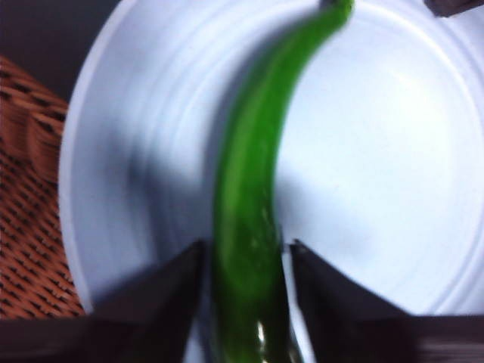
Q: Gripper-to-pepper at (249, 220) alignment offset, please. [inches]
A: 0.0 inches to the right, then 0.6 inches up
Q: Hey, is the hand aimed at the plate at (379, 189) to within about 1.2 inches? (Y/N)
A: N
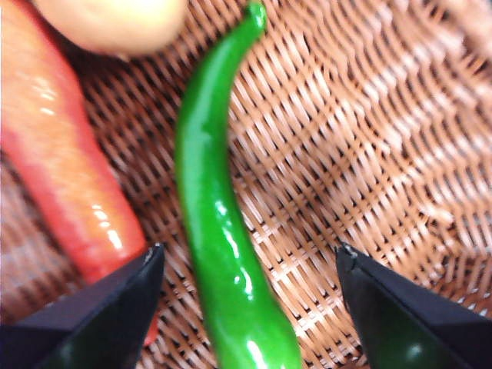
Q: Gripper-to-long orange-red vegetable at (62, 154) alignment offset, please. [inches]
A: 2.8 inches to the left, then 1.4 inches up
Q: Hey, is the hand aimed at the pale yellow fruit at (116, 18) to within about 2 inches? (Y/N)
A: N
